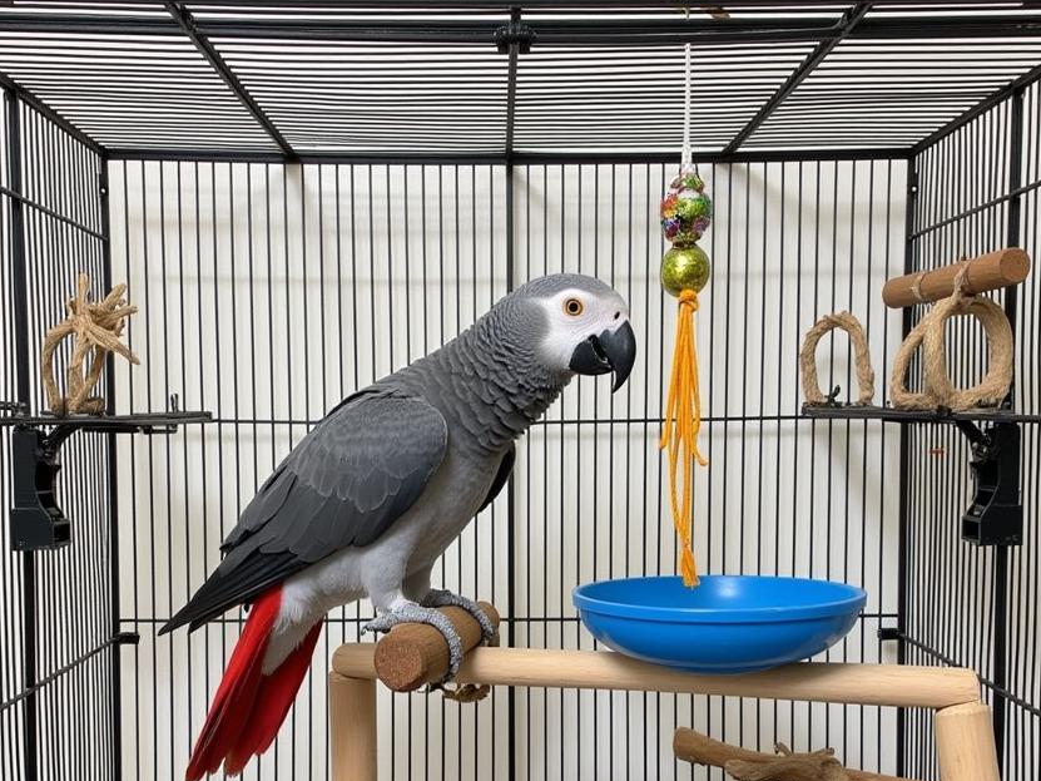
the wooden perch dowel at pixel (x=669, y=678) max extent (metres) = 0.354
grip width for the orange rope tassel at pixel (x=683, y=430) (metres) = 0.021
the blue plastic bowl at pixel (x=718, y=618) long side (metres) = 0.146
